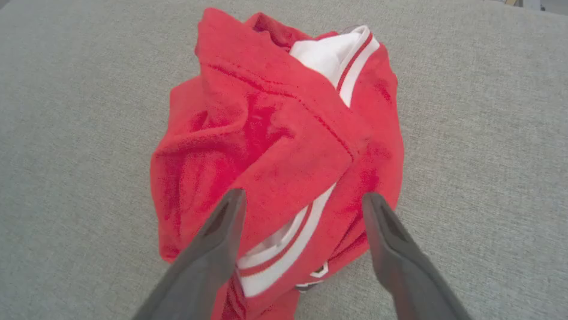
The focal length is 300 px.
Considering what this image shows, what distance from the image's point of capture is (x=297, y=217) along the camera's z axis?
0.125 m

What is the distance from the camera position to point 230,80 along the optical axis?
136 mm

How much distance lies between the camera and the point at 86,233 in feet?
0.657

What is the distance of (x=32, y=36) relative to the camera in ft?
1.095

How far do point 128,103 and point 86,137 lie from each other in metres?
0.042

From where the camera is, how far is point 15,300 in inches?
7.50

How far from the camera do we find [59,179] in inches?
8.86

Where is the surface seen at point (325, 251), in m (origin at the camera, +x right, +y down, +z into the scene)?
(0.019, 0.041, 0.132)

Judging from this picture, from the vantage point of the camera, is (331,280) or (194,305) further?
(331,280)

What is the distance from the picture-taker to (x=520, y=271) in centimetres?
14.7

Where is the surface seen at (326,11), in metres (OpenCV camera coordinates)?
(0.041, -0.141, 0.282)

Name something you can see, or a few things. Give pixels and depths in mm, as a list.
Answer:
- garment (275, 147): 121 mm

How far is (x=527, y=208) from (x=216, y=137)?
6.99 inches

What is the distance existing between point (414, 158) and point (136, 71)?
0.244 meters

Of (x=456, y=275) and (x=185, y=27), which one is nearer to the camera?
(x=456, y=275)

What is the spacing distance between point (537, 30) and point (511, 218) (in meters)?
0.184

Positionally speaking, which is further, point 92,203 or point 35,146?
point 35,146

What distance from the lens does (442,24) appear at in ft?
0.838
